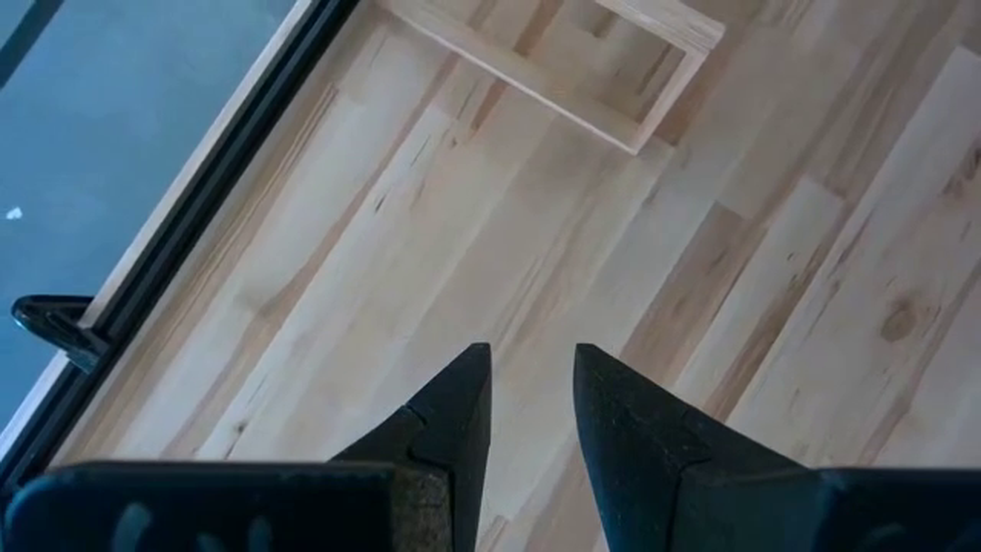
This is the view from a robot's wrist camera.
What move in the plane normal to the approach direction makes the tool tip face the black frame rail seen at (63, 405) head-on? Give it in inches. 13.1 in to the left, 6.2 in down.
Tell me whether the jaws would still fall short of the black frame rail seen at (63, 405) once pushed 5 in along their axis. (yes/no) Yes.
